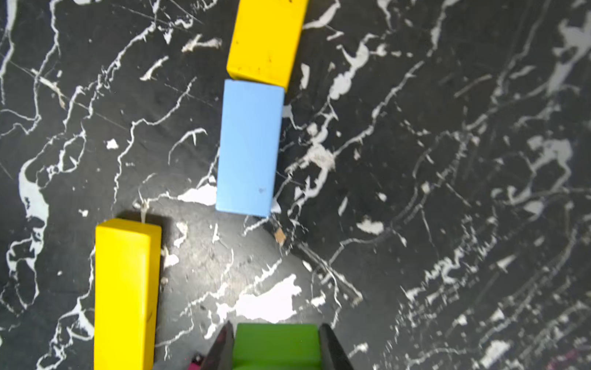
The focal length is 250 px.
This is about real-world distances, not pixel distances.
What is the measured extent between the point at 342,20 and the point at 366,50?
0.72 inches

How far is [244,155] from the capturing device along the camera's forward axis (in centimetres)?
12.1

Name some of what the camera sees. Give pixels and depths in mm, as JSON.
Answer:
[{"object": "green block", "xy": [277, 357], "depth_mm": 75}]

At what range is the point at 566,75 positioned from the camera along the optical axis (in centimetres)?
13.8

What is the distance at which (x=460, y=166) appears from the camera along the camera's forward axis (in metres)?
0.14

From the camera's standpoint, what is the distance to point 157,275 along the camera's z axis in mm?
138

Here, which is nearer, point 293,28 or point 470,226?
point 293,28

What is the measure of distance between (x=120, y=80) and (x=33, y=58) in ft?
0.15

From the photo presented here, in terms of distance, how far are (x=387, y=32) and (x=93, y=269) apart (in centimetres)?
20.7

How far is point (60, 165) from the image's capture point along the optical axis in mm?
131

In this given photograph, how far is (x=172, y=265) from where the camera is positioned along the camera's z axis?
14.2 cm

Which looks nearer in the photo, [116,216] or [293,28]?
[293,28]

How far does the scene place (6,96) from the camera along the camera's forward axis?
12.4 cm

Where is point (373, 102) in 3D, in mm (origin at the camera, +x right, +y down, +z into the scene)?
(41, -40, 135)

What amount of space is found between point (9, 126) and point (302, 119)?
161mm

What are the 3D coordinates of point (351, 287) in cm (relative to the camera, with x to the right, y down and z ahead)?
(3.4, 5.8, 14.9)

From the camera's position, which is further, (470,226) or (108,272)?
(470,226)

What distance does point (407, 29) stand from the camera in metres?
0.13
